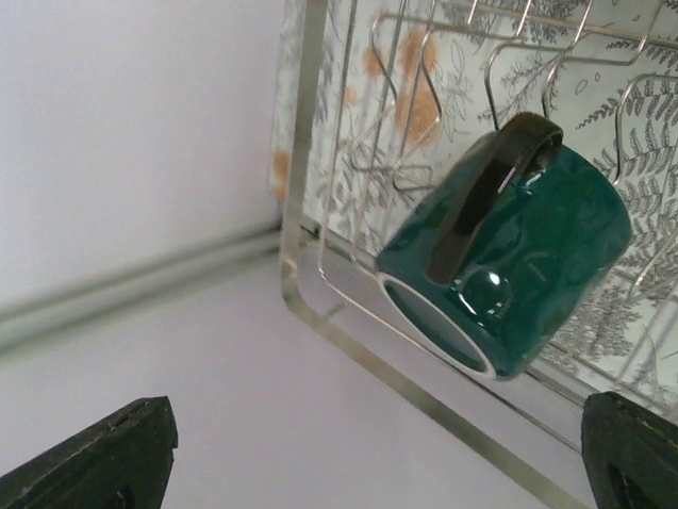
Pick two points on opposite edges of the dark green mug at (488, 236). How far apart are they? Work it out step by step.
True span ≈ 7.7 cm
Edge pixels: (434, 190), (574, 308)
Span in the image = √((574 − 434)² + (308 − 190)²) = 183 px
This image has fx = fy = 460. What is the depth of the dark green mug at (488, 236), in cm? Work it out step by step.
Depth = focal length × true span ÷ span in the image = 460 × 7.7 ÷ 183 = 19.4 cm
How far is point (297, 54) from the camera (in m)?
0.382
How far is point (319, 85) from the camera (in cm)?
37.6
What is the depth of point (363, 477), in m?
0.281
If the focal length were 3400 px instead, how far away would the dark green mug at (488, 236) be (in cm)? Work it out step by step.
Depth = focal length × true span ÷ span in the image = 3400 × 7.7 ÷ 183 = 143.1 cm
